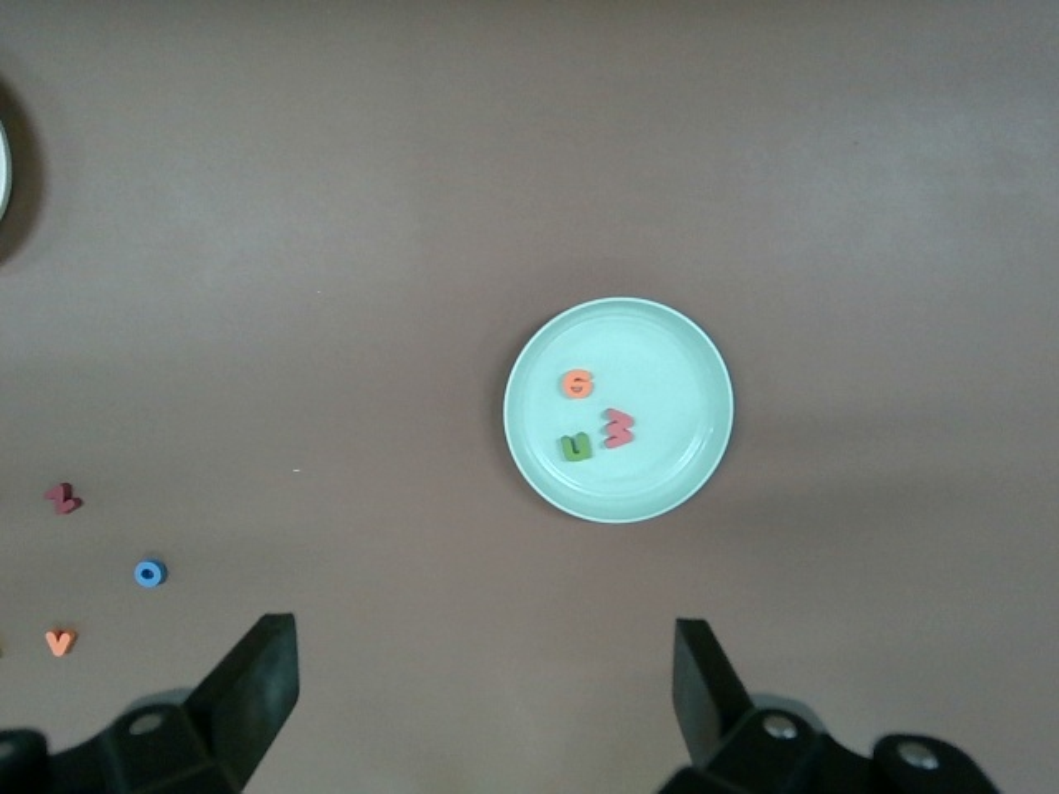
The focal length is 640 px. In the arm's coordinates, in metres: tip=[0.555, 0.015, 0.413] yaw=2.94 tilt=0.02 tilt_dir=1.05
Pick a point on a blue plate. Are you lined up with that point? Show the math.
Blue plate: pixel (616, 363)
Spot straight below the gripper: (519, 408)
Gap right in the picture ~ 0.087 m
Gap up in the picture ~ 0.038 m
Picture right, in the arm's axes = (cos(yaw), sin(yaw)) = (cos(2.94), sin(2.94)) = (-0.980, 0.200)
Picture up, in the arm's axes = (-sin(yaw), cos(yaw)) = (-0.200, -0.980)
Move = gap right * picture right + gap up * picture up = 0.087 * (-0.980, 0.200) + 0.038 * (-0.200, -0.980) = (-0.093, -0.020) m
New position = tip + move = (0.555, 0.015) + (-0.093, -0.020) = (0.462, -0.005) m
Distance to move = sqrt((-0.093)**2 + (-0.020)**2) = 0.095 m
Lined up (within 0.02 m)? 0.095 >= 0.02, so no
